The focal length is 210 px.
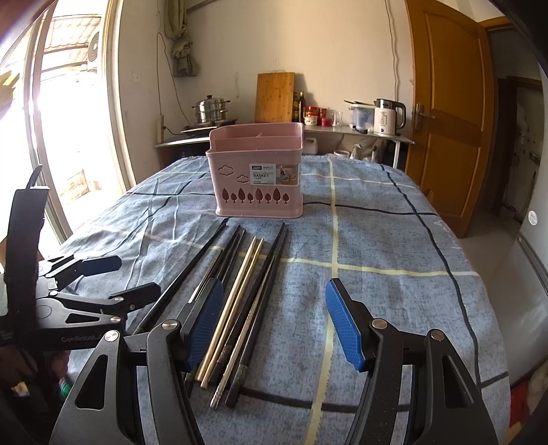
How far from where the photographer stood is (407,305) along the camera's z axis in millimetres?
178

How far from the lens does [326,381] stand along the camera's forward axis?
0.129 meters

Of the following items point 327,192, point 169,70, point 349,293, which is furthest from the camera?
point 169,70

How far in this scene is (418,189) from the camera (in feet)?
1.462

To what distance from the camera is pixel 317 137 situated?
5.039 ft

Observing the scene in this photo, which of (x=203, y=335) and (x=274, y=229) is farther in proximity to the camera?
(x=274, y=229)

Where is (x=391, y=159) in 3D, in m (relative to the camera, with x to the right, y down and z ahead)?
(0.859, -0.511, 1.292)

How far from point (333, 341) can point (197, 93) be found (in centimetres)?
207.5

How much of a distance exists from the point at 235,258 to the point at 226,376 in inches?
5.81

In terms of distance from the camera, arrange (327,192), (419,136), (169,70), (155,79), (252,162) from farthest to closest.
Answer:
(169,70) → (155,79) → (419,136) → (327,192) → (252,162)

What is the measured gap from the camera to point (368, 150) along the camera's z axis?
4.605ft

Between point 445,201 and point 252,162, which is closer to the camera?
point 252,162

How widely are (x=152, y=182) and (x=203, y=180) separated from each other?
18.6 cm

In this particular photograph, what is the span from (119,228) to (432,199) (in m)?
1.784

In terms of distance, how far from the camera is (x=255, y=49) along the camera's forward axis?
1.262 metres

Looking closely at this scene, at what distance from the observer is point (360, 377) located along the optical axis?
0.416ft

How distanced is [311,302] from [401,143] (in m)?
1.440

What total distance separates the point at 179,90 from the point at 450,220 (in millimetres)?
2596

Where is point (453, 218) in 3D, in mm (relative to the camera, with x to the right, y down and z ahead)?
(1506, -94, 1265)

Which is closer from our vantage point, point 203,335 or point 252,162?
point 203,335

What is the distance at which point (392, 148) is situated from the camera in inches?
49.56

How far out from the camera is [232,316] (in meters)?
0.186

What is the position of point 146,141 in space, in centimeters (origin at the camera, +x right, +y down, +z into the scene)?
(-96.8, -67.7, 130.8)
